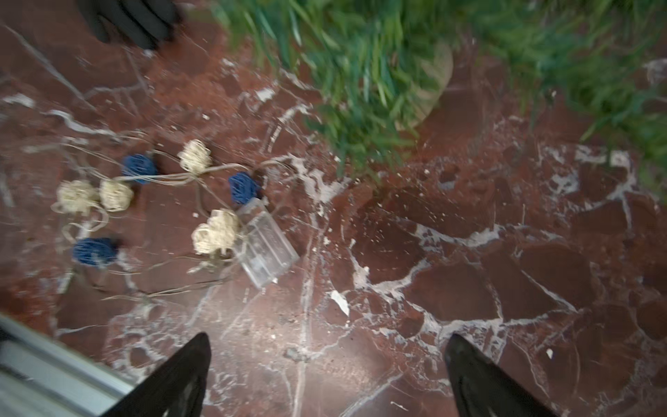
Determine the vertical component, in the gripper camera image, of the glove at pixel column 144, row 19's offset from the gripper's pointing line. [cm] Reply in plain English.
Go 15.7 centimeters up.

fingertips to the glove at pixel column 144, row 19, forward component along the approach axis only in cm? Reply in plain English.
30.1 centimeters more.

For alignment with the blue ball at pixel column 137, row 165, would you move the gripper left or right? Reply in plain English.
I'd say left.

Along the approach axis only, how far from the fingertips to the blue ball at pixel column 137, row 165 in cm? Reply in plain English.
Something like 20.7 centimeters.

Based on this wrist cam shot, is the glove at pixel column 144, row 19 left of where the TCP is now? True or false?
True.

